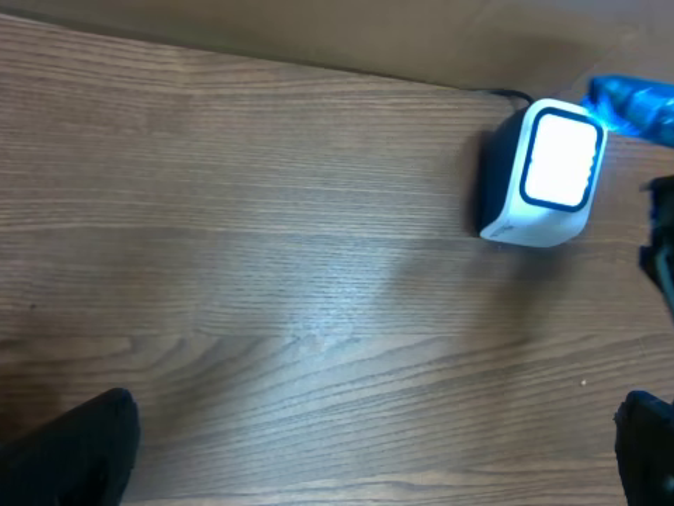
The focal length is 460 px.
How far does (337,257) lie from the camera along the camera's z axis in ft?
1.37

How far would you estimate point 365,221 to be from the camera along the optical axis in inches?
16.89

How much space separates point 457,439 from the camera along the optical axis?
41.3 cm

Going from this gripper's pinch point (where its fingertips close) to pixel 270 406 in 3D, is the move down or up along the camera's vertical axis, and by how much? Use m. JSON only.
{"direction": "down", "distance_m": 0.095}

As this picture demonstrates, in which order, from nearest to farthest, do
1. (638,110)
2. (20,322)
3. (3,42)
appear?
(638,110) < (20,322) < (3,42)

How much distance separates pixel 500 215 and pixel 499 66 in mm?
157

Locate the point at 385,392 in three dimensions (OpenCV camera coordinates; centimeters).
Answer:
(4.4, 12.5, 40.7)

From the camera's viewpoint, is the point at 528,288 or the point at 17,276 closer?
the point at 17,276

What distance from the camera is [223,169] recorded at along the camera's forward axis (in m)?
0.41

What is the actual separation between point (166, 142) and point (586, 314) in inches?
17.48

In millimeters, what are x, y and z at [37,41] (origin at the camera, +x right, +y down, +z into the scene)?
(-247, -175, 395)

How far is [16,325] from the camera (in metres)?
0.36

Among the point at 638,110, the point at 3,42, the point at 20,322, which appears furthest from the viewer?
the point at 3,42

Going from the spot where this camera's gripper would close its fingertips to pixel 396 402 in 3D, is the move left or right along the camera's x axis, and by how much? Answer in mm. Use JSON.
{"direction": "right", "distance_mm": 48}

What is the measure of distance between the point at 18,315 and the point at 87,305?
0.05 m

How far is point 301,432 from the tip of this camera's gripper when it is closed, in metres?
0.32

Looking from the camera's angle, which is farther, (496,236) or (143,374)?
(496,236)

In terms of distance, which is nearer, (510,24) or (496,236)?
(510,24)

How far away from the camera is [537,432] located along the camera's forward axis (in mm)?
430

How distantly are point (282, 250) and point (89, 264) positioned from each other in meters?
0.15

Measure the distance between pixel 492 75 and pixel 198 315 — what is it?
36.4 centimetres

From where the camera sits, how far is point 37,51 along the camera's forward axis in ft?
1.29

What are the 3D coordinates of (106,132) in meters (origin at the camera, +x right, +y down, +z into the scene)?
(-0.192, -0.100, 0.395)

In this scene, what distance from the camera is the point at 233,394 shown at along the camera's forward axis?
0.38 meters

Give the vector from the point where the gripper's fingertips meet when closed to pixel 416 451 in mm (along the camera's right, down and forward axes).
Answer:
(65, 145, 309)

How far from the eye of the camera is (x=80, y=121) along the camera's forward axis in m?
0.39

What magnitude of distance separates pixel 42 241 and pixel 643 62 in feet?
1.83
